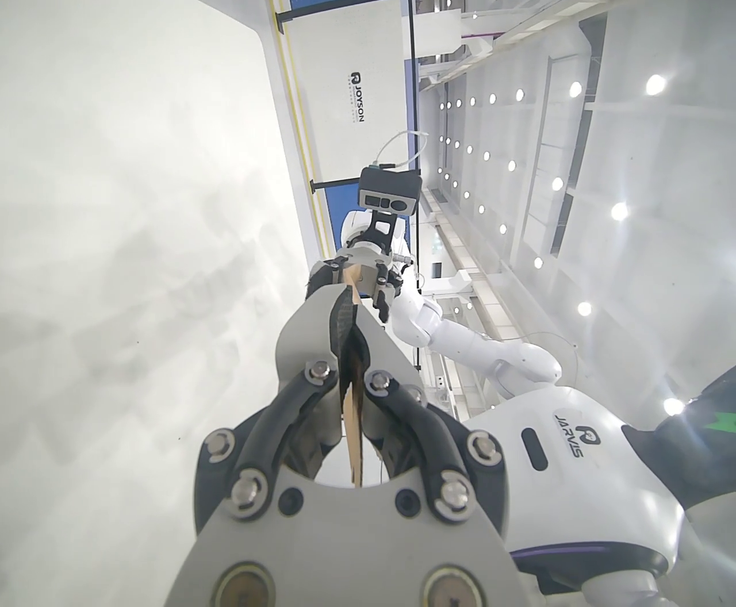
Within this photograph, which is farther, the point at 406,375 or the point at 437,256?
the point at 437,256

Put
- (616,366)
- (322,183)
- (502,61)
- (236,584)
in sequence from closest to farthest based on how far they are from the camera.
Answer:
1. (236,584)
2. (322,183)
3. (616,366)
4. (502,61)

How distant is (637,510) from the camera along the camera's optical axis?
1.063ft

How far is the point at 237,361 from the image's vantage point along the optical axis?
408 millimetres

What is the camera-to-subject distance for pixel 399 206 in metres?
0.298

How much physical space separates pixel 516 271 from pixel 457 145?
352.2cm

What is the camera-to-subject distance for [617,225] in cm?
364.5

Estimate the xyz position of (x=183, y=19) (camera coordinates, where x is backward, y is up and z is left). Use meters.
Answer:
(-0.293, 0.344, 0.199)

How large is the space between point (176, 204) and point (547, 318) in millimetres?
6020

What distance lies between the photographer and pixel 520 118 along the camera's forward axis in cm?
495.9

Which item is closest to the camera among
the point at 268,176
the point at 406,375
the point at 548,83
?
the point at 406,375

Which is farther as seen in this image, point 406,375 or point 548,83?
point 548,83

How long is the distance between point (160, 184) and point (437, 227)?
24.200 feet

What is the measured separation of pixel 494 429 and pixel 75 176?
0.631 metres

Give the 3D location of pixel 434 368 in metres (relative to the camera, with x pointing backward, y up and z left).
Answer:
(-5.647, -1.239, -1.704)

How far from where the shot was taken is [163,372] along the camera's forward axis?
10.49 inches

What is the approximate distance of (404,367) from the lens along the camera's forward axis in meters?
0.095

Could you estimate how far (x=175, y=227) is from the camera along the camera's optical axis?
0.292 meters

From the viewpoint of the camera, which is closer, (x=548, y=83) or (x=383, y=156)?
(x=383, y=156)

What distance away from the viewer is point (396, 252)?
0.415m

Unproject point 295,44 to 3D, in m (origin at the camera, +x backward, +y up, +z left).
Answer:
(-2.368, 2.403, 0.507)

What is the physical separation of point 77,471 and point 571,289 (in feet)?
19.146

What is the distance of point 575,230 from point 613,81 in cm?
207.7
